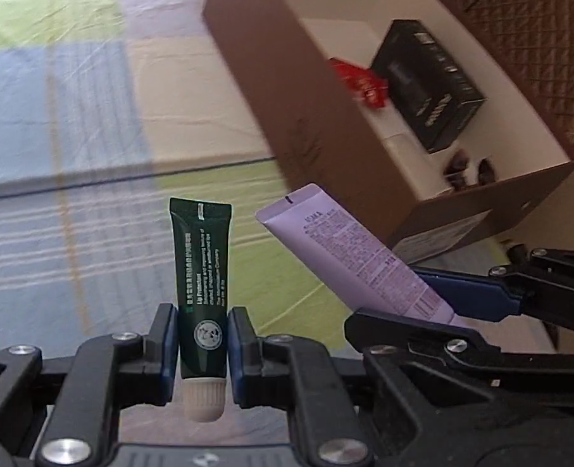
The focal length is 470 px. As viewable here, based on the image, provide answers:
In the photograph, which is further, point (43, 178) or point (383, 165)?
point (43, 178)

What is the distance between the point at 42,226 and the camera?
0.299m

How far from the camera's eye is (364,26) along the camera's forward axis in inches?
23.08

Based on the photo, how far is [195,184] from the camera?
365 millimetres

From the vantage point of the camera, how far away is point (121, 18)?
0.442 m

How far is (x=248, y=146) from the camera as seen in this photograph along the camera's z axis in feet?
1.327

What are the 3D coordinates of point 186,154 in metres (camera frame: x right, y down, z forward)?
(-0.082, -0.065, 0.375)

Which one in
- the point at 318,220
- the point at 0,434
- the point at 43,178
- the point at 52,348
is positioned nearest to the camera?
the point at 0,434

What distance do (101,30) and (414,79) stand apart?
32.9 centimetres

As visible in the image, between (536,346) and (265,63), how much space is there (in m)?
0.362

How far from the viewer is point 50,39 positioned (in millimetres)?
392

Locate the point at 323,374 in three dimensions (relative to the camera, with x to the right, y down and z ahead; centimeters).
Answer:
(0.8, 2.8, 9.0)

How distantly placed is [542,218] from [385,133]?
0.572 m

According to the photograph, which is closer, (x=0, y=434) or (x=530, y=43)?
(x=0, y=434)

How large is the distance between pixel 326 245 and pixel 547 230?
2.734 ft

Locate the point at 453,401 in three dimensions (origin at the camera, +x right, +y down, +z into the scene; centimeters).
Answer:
(3.4, 3.3, 8.6)

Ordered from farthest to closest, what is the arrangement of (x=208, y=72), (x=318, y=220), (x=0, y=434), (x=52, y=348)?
(x=208, y=72) → (x=52, y=348) → (x=318, y=220) → (x=0, y=434)

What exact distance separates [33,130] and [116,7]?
202 millimetres

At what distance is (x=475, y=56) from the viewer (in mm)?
459

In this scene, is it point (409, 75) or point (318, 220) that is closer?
point (318, 220)

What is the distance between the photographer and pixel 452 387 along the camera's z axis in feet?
0.286

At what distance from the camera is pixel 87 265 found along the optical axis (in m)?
0.298

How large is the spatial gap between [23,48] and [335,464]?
45.5cm
